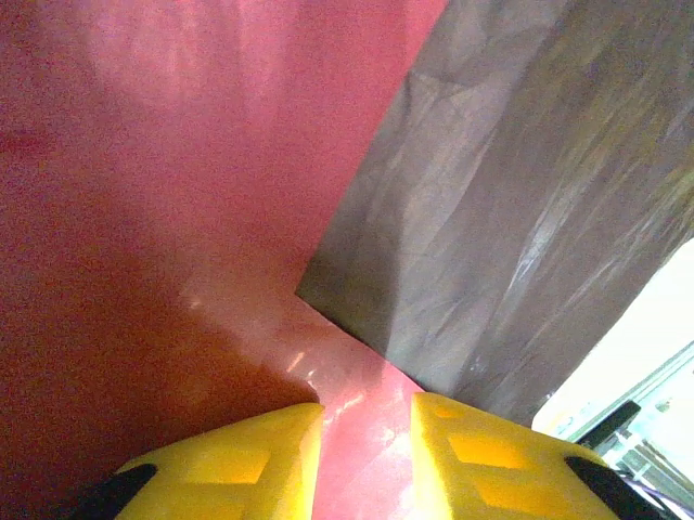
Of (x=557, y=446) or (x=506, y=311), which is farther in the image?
(x=506, y=311)

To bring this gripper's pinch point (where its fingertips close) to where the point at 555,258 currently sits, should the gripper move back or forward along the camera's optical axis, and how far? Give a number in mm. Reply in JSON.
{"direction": "forward", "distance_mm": 26}

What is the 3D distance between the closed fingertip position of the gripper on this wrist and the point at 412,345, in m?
0.020

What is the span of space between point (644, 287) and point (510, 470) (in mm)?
174

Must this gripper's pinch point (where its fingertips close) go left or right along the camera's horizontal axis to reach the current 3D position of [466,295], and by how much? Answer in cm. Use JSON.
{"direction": "right", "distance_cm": 2.6}

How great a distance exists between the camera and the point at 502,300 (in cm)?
11.5

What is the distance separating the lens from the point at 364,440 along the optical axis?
11.3cm

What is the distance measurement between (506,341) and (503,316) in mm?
16

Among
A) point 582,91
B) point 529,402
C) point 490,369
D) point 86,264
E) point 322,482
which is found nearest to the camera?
point 86,264

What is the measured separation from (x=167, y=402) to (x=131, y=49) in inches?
2.01

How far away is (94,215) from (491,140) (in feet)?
0.209

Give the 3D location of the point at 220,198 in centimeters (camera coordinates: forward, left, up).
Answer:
(5.4, 1.7, 0.8)

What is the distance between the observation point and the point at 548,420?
233 millimetres

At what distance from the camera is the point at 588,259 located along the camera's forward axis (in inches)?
5.30

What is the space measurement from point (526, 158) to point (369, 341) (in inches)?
1.95

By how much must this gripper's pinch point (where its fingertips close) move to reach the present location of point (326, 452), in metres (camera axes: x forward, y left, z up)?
(0.011, 0.008, -0.013)

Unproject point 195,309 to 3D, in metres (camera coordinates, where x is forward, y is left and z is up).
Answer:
(0.060, 0.022, -0.007)

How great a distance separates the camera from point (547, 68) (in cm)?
7.4

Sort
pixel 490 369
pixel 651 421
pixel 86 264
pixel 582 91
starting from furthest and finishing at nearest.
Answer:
1. pixel 651 421
2. pixel 490 369
3. pixel 582 91
4. pixel 86 264

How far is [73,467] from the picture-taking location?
6.3 centimetres

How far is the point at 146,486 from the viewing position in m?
0.059

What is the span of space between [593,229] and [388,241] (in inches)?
3.21

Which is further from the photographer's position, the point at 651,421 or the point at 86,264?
the point at 651,421

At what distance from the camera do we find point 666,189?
140 millimetres

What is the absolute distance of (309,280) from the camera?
0.070 m

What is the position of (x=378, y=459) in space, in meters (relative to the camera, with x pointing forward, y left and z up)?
(0.126, -0.009, -0.060)

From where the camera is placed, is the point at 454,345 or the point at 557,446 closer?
the point at 557,446
